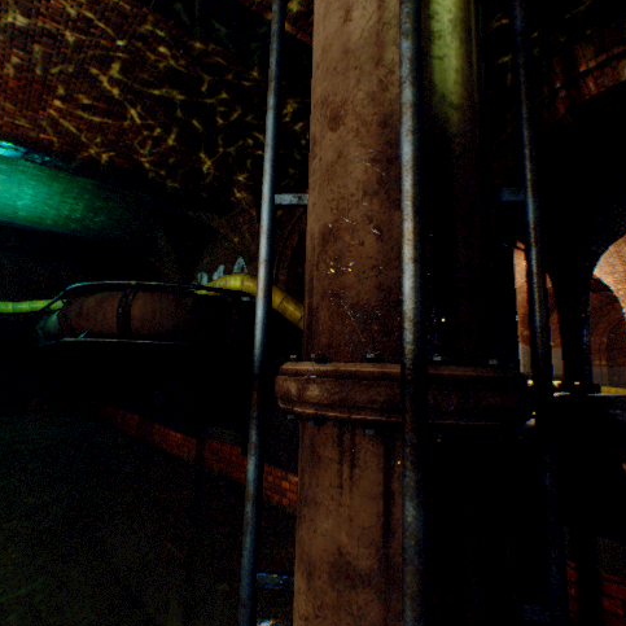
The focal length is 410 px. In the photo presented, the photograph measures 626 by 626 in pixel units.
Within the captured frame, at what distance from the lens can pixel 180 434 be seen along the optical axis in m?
7.98

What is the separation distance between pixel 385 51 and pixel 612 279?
14272 mm

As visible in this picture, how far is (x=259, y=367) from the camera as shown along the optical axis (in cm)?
238

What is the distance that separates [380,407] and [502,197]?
150 centimetres

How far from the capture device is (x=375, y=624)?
1741 millimetres

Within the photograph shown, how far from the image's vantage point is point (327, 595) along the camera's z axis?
1860mm

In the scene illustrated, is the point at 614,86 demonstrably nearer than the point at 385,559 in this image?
No

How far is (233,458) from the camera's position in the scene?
6.74 metres

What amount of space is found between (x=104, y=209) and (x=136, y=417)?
5.78m

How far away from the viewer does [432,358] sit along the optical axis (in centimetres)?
187

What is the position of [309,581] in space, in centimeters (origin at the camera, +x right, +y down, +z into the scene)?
(-2, 124, 197)

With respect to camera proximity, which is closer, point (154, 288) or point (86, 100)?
point (86, 100)

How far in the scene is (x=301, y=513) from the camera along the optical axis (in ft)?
6.87

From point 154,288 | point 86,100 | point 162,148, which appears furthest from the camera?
point 154,288

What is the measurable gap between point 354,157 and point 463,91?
0.66m

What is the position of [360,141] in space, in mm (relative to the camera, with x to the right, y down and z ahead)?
(235, -859, 2067)

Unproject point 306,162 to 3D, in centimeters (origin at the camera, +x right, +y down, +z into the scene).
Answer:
(-15, -312, 850)

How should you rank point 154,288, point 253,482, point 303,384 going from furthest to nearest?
point 154,288 → point 253,482 → point 303,384

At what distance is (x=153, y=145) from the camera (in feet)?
25.2

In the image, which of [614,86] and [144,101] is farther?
[144,101]

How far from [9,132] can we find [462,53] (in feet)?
26.2

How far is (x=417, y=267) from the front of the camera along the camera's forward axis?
162cm

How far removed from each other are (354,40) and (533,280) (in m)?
1.61
